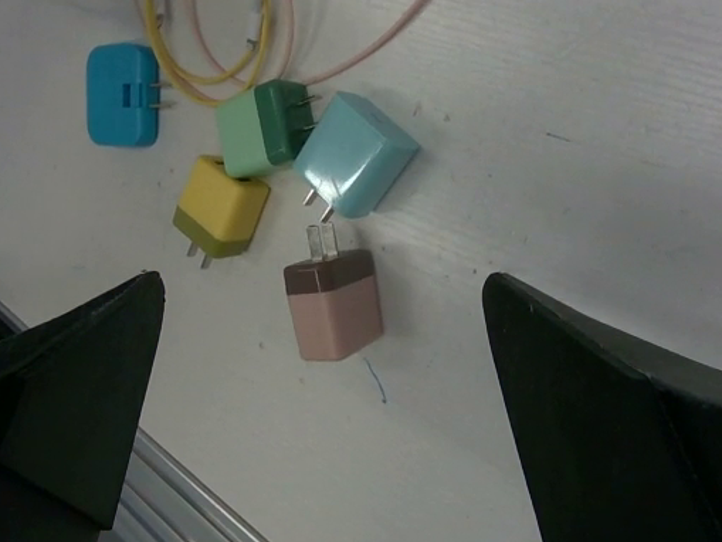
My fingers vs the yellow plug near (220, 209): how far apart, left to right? From here, 5.4 cm to the left.
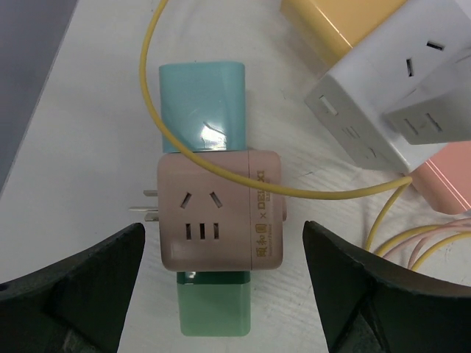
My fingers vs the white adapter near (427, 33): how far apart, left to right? From here, 8.7 cm to the right.
